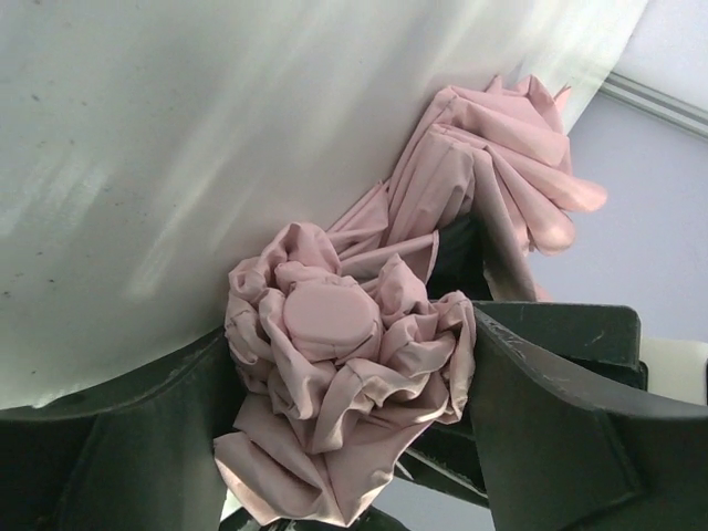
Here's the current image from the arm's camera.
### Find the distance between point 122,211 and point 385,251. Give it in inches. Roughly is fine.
4 in

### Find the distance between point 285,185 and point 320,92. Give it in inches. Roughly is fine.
1 in

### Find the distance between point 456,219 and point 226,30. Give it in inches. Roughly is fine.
5 in

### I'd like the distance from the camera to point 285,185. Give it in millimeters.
128 mm

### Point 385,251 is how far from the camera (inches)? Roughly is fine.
6 in

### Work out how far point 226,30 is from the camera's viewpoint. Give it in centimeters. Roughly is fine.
8 cm

